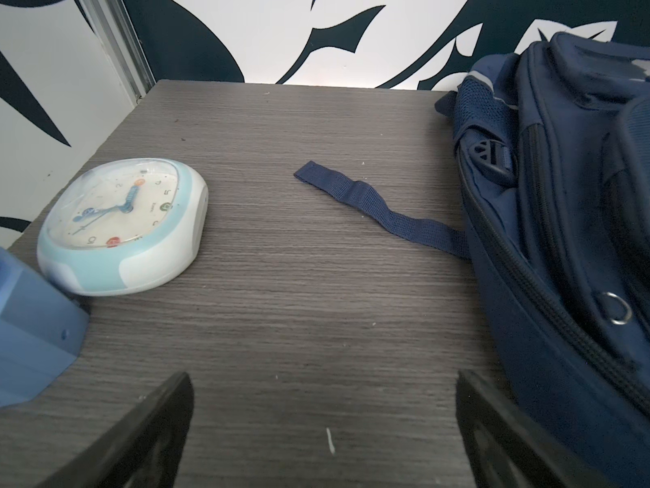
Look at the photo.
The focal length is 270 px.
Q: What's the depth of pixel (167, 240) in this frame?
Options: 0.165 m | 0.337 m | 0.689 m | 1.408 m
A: 0.165 m
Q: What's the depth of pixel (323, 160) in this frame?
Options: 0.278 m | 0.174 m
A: 0.278 m
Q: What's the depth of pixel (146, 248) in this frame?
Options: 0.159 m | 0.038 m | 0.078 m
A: 0.159 m
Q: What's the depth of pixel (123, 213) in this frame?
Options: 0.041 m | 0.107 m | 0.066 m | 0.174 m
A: 0.174 m
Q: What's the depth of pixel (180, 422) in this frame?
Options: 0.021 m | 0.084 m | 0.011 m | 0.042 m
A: 0.084 m
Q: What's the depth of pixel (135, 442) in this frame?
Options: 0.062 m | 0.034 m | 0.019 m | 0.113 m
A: 0.062 m
